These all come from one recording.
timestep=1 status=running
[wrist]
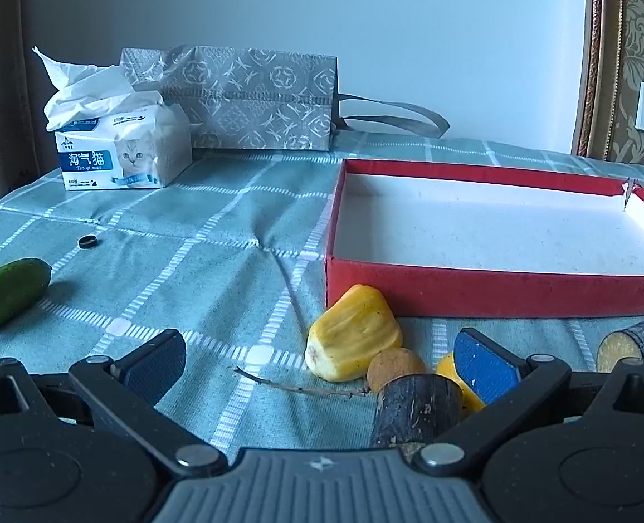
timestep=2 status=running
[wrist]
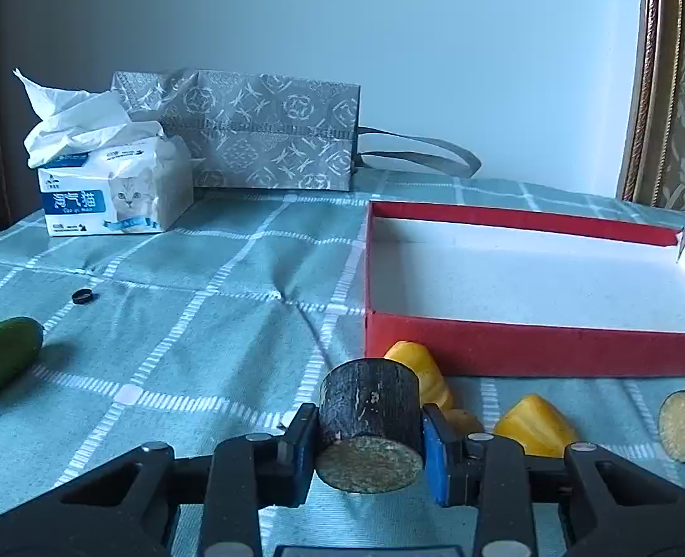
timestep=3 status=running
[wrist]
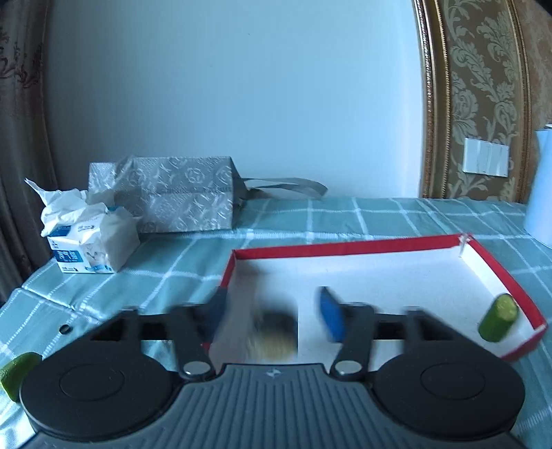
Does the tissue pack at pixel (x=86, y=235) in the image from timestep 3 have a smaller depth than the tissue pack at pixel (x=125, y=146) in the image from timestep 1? yes
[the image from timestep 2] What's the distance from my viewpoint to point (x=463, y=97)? ~0.715 m
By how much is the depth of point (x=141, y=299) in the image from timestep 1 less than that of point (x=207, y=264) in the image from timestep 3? 0.091 m
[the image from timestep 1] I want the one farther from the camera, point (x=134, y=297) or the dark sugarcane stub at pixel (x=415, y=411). point (x=134, y=297)
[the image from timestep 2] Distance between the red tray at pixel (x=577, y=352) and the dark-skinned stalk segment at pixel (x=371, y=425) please ~0.149 m
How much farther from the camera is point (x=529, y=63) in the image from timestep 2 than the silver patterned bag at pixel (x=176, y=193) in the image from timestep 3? 0.266 m
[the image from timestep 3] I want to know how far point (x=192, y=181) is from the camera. ~0.399 m
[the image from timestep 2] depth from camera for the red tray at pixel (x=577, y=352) ~0.219 m
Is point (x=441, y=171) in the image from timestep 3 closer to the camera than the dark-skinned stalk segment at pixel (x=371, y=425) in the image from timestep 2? no
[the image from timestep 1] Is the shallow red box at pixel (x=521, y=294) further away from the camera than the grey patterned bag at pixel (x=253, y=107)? no
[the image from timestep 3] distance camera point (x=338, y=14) ~0.466 m
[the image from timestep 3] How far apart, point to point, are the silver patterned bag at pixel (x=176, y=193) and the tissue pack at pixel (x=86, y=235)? ~0.165 m
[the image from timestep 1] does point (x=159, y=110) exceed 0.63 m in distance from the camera no
